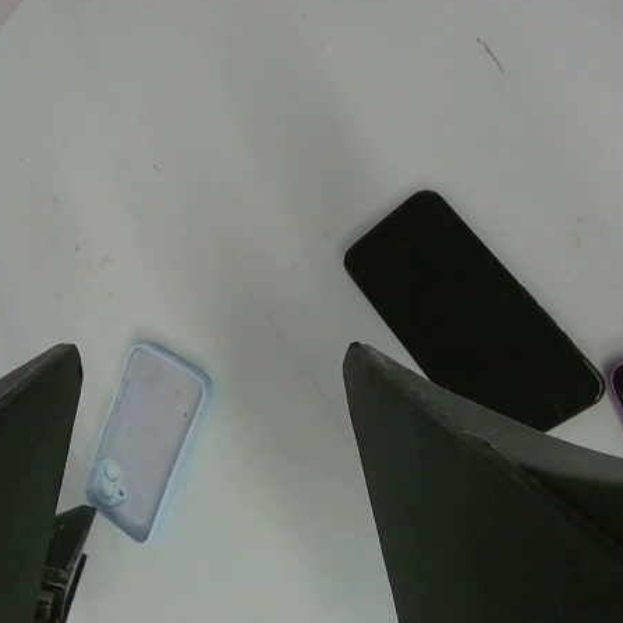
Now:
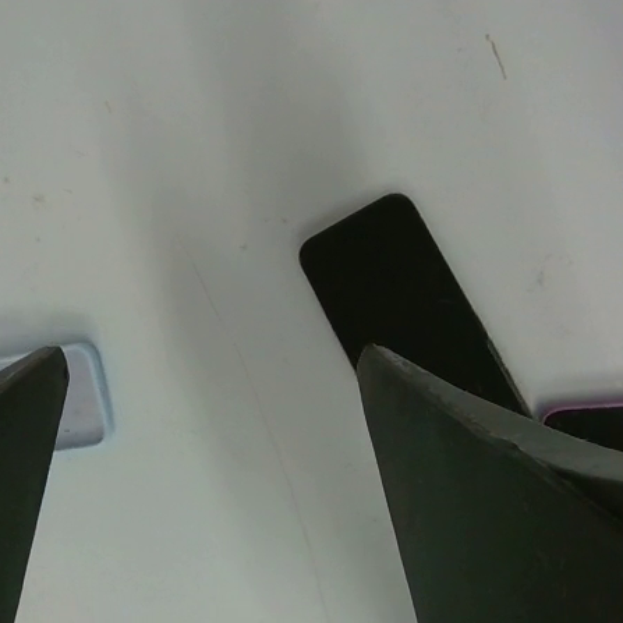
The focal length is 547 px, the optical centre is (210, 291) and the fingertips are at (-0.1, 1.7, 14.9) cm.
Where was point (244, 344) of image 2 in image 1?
[308, 357]
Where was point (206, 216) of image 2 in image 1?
[255, 246]
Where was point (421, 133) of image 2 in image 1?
[436, 132]
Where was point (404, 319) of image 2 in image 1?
[454, 305]
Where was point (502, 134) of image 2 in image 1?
[511, 119]
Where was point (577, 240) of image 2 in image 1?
[606, 199]
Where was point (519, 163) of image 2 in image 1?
[533, 141]
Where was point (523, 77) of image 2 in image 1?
[519, 66]
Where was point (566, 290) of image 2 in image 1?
[606, 247]
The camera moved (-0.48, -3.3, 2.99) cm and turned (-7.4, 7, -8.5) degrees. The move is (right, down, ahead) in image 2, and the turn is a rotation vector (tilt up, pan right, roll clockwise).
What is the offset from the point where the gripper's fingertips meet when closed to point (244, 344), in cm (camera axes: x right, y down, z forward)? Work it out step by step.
In image 1: (308, 357)
Lens distortion: small
Corrected for the turn = (308, 357) rotated by (7.4, -7, 8.5) degrees = (234, 294)
Disparity in y = 294 − 344 = -50 px
Pixels from centre = 294 − 291 = 3 px
Depth = (focal length × move down − pixels from centre × move ahead) / disparity = (547 × (-3.3) − 3 × 2.99) / (-50) = (-1805.1 − 8.97) / (-50) = -1814.07 / (-50) = 36.3 cm
Right of the camera = (x − centre x) × depth / focal length = (244 − 210) × 36.3 / 547 = 2.3 cm
Down from the camera = (y − centre y) × depth / focal length = (344 − 291) × 36.3 / 547 = 3.5 cm
From the fingertips = (right, down, depth) − fingertips = (2.3, 3.5, 36.3) − (-0.1, 1.7, 14.9) = (2.4, 1.8, 21.4) cm
Would the fingertips close on that exact spot? no
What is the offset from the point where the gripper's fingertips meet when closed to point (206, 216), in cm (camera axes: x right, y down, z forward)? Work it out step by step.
In image 1: (255, 246)
Lens distortion: small
Corrected for the turn = (255, 246) rotated by (7.4, -7, 8.5) degrees = (200, 176)
Disparity in y = 176 − 216 = -40 px
Pixels from centre = 176 − 291 = -115 px
Depth = (focal length × move down − pixels from centre × move ahead) / disparity = (547 × (-3.3) − (-115) × 2.99) / (-40) = (-1805.1 − (-343.85)) / (-40) = -1461.25 / (-40) = 36.5 cm
Right of the camera = (x − centre x) × depth / focal length = (206 − 210) × 36.5 / 547 = -0.3 cm
Down from the camera = (y − centre y) × depth / focal length = (216 − 291) × 36.5 / 547 = -5.0 cm
From the fingertips = (right, down, depth) − fingertips = (-0.3, -5.0, 36.5) − (-0.1, 1.7, 14.9) = (-0.2, -6.7, 21.6) cm
Would the fingertips close on that exact spot? no
